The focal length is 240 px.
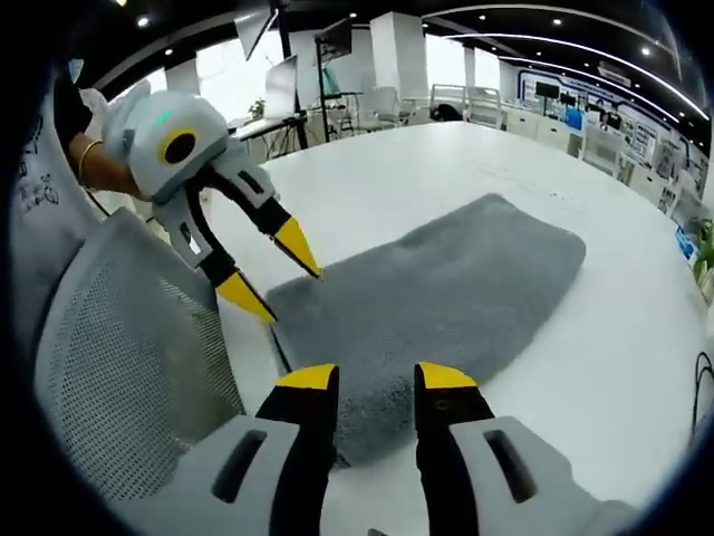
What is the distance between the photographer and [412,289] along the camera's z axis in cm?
23.6

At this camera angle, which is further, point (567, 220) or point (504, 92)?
point (504, 92)

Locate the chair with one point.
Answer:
[123,357]

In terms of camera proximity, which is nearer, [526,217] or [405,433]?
[405,433]

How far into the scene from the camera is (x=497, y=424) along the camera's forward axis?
0.165 ft

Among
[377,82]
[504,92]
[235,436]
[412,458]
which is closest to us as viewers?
[235,436]

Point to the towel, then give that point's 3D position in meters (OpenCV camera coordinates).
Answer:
(457, 285), at (0.091, 0.025, 0.233)

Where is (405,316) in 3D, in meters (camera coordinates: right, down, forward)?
(0.032, 0.051, 0.211)

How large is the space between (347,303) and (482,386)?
14.6 centimetres

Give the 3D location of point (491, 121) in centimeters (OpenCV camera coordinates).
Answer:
(146.5, -168.9, 222.0)

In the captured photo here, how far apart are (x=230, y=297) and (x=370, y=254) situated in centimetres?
17.0

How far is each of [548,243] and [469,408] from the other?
12.12 inches

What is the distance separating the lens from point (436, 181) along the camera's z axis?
429 millimetres

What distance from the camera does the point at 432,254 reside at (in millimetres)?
273

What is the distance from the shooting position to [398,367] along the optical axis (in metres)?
0.172

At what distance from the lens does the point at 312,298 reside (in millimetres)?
235

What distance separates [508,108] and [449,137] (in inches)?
91.32

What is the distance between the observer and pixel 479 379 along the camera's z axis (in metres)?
0.158

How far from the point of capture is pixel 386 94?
113.80 inches
